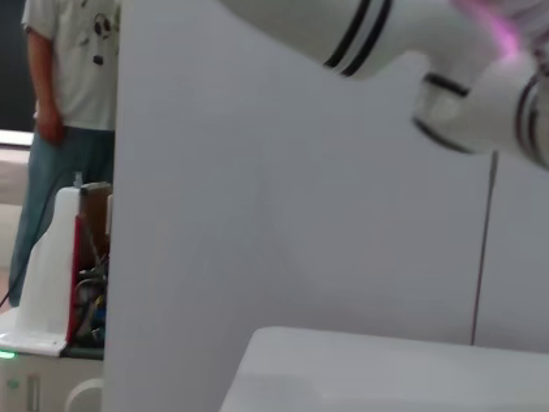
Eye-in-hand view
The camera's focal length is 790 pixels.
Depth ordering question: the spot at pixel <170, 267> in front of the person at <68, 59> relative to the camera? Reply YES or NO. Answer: YES
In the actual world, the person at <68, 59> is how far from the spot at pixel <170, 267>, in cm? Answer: 124.9 cm
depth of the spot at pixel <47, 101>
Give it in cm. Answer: 190.4 cm
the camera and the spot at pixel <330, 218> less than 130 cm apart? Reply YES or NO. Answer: YES
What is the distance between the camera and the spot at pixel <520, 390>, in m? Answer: 0.622 m
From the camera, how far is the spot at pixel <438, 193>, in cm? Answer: 71.9 cm
